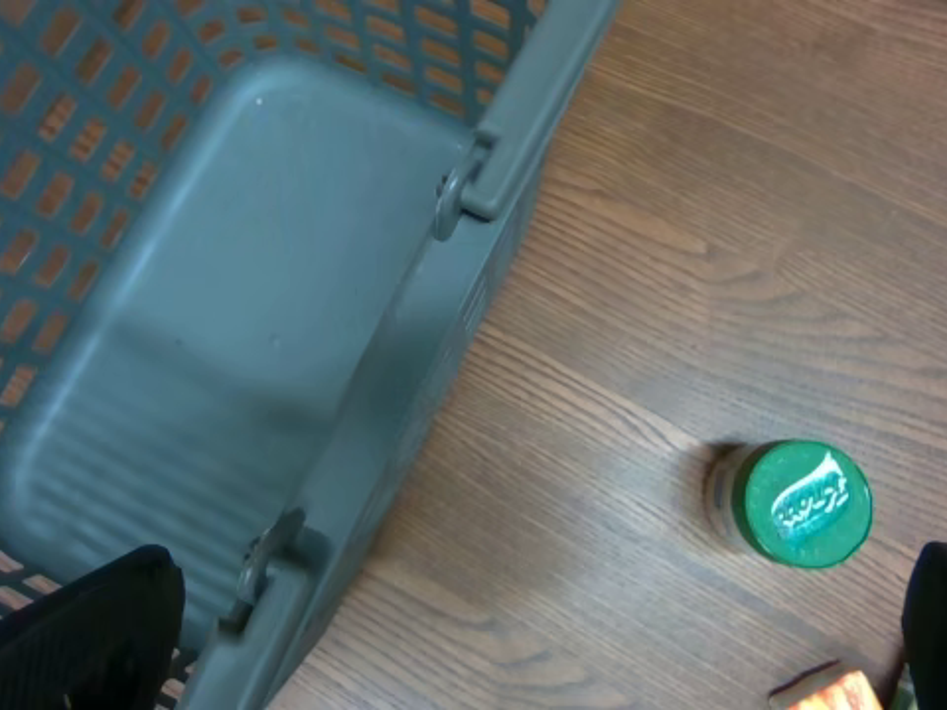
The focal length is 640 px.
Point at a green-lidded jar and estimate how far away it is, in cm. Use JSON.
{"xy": [786, 486], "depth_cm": 32.6}
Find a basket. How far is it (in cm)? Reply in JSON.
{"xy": [216, 184], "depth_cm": 44.2}
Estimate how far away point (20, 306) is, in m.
0.36
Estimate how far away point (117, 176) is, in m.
0.39
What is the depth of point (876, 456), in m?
0.41
